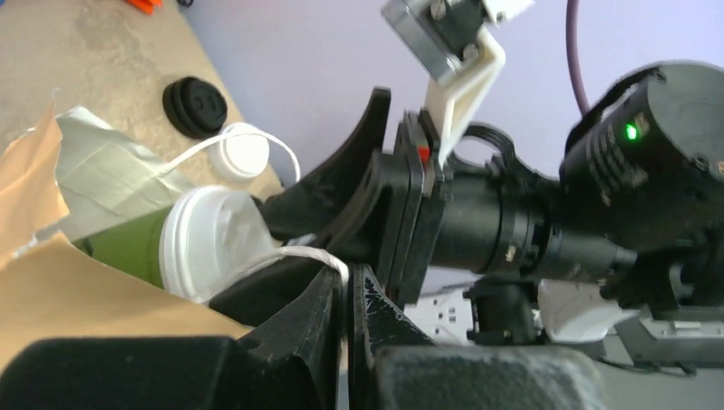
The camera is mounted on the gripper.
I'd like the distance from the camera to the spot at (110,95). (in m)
Around 0.447 m
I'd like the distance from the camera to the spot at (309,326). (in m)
Around 0.082 m
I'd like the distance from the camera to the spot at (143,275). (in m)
Around 0.183 m
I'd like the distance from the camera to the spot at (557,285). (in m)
Around 0.346 m
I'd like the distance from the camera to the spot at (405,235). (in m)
Around 0.142 m
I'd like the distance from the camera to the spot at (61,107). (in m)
Around 0.397 m
